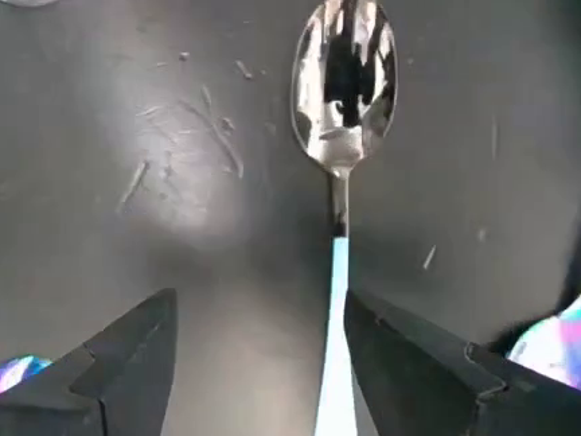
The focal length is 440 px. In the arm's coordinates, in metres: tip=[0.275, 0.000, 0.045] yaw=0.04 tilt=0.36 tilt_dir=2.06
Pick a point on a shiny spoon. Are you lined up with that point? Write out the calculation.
Shiny spoon: at (562, 347)
Going straight down, the gripper lands at: (282, 281)
Error right in the picture ≈ 0.097 m
Error up in the picture ≈ -0.022 m
Picture right, in the arm's axes = (cos(yaw), sin(yaw)) = (cos(0.04), sin(0.04)) = (0.999, 0.040)
Picture up, in the arm's axes = (-sin(yaw), cos(yaw)) = (-0.040, 0.999)
Move = error right × picture right + error up × picture up = 0.097 × (0.999, 0.040) + (-0.022) × (-0.040, 0.999) = (0.098, -0.018) m
New position = tip + move = (0.275, 0.000) + (0.098, -0.018) = (0.373, -0.018) m
Length of the move = √(0.098² + (-0.018)²) = 0.100 m
Lined up (within 0.02 m)? 0.100 ≥ 0.02, so no
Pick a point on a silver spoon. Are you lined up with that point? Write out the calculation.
Silver spoon: at (344, 71)
Going straight down, the gripper lands at: (282, 281)
Error right in the picture ≈ 0.021 m
Error up in the picture ≈ 0.072 m
Picture right, in the arm's axes = (cos(yaw), sin(yaw)) = (cos(0.04), sin(0.04)) = (0.999, 0.040)
Picture up, in the arm's axes = (-sin(yaw), cos(yaw)) = (-0.040, 0.999)
Move = error right × picture right + error up × picture up = 0.021 × (0.999, 0.040) + 0.072 × (-0.040, 0.999) = (0.018, 0.073) m
New position = tip + move = (0.275, 0.000) + (0.018, 0.073) = (0.293, 0.073) m
Length of the move = √(0.018² + 0.073²) = 0.075 m
Lined up (within 0.02 m)? 0.075 ≥ 0.02, so no
